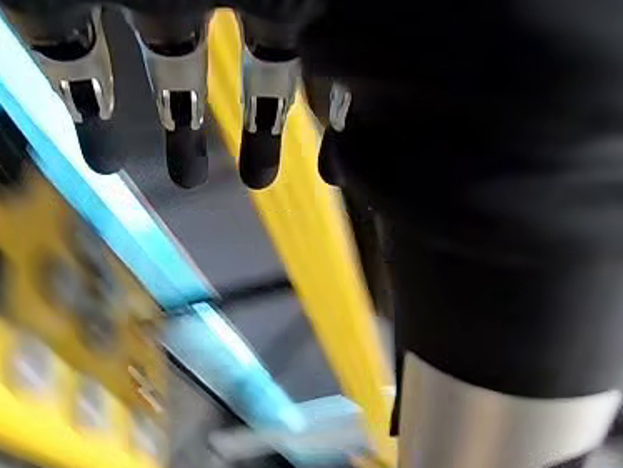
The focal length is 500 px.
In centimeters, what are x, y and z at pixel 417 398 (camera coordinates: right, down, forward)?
(1.5, 2.3, 7.1)

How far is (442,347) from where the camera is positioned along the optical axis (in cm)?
6.3

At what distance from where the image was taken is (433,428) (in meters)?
0.07

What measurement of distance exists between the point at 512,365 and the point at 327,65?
0.04 m

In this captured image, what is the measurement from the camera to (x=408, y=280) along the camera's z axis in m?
0.06

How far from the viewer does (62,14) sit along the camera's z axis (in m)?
0.09

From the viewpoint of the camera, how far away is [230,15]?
261 millimetres

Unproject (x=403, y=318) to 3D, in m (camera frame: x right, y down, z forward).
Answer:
(0.012, 0.012, 0.069)

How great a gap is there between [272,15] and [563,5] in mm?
32

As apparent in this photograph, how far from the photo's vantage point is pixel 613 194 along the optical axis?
5.2 centimetres

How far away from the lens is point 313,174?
1.055 ft

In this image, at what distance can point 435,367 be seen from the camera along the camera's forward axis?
66mm

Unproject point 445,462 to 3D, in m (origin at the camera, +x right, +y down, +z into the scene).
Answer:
(0.019, 0.032, 0.069)

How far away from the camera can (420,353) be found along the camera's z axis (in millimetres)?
67

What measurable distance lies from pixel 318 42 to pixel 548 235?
31mm
